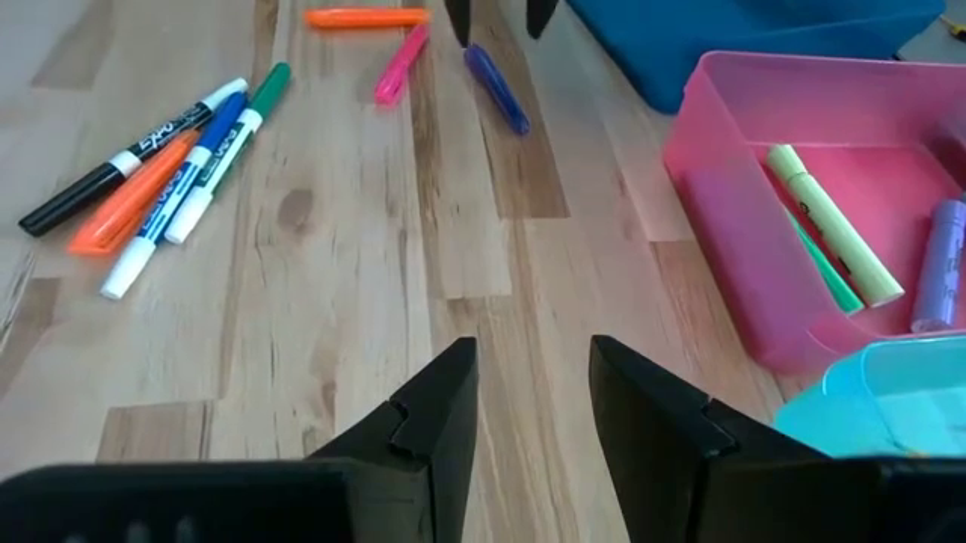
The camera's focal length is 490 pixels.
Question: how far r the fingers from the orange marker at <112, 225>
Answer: 22.8 cm

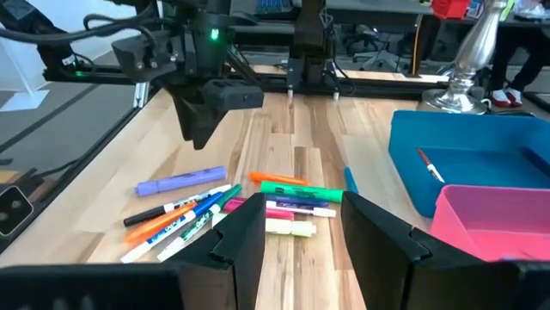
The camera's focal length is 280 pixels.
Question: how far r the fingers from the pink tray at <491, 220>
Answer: 34.3 cm

